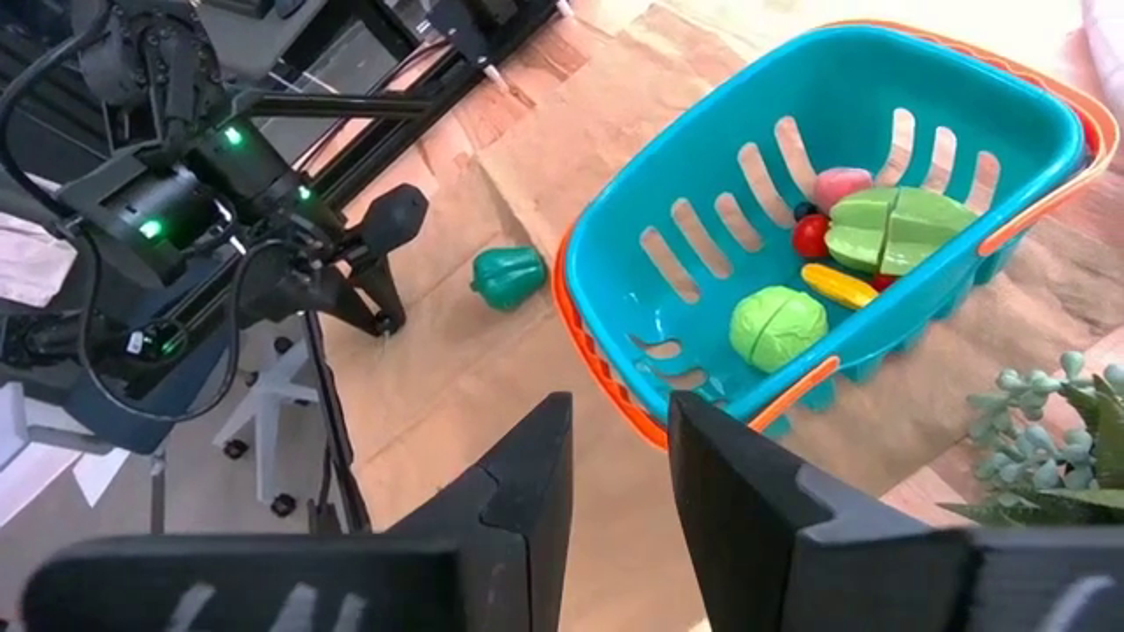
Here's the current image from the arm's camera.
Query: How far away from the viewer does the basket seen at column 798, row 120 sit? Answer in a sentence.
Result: In camera coordinates, the basket seen at column 798, row 120 has a depth of 34.7 centimeters.
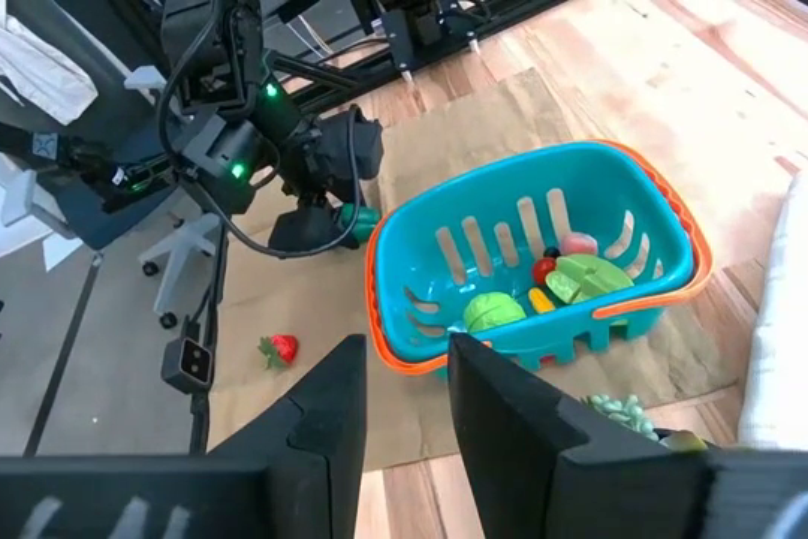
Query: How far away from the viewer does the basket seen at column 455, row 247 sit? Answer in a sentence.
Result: In camera coordinates, the basket seen at column 455, row 247 has a depth of 47.4 centimeters.
